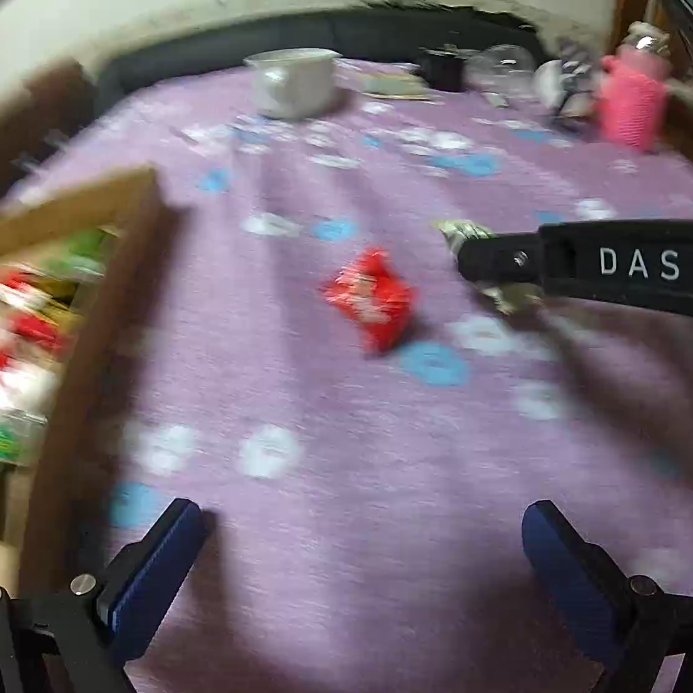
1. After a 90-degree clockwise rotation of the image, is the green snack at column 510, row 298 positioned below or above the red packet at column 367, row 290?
below
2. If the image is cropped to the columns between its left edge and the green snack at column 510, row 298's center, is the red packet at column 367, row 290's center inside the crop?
yes
